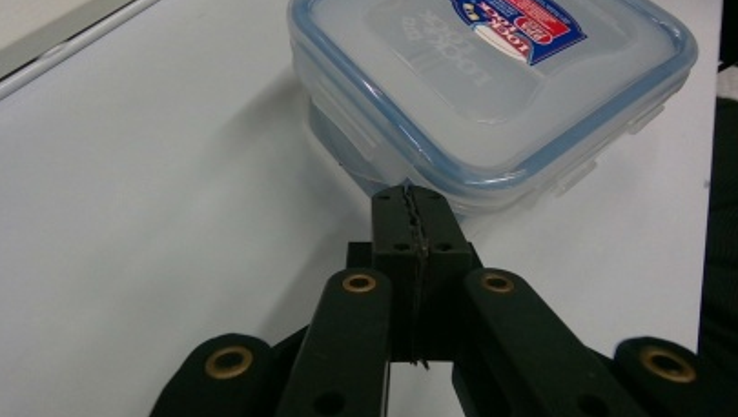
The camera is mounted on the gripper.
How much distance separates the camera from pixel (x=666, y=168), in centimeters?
17.2 centimeters
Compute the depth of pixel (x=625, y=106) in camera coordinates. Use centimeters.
11.8 centimeters
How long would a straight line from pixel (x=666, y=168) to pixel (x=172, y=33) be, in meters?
0.224 meters
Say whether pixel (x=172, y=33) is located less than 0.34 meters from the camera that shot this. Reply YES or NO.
YES
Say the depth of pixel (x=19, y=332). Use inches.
4.1 inches
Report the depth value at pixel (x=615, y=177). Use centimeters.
16.5 centimeters
